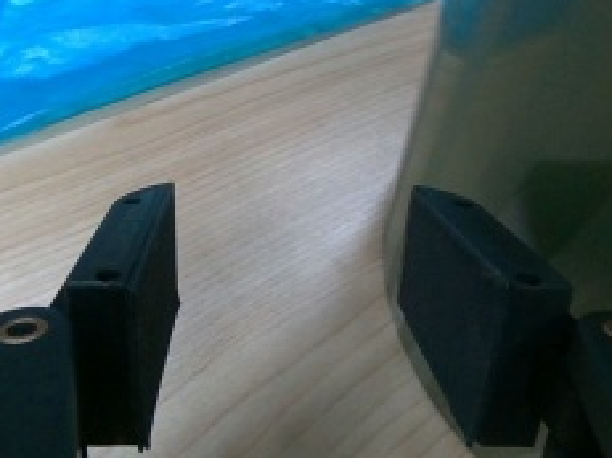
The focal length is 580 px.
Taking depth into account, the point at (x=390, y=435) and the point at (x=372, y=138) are 10.1 cm apart.
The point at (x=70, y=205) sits 17.9 cm from the camera.
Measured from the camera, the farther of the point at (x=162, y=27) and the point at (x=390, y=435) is the point at (x=162, y=27).
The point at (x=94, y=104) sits 20.0 cm from the camera.
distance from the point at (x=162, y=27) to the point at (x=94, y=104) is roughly 4.5 cm
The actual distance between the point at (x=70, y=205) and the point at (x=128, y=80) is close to 5.6 cm.
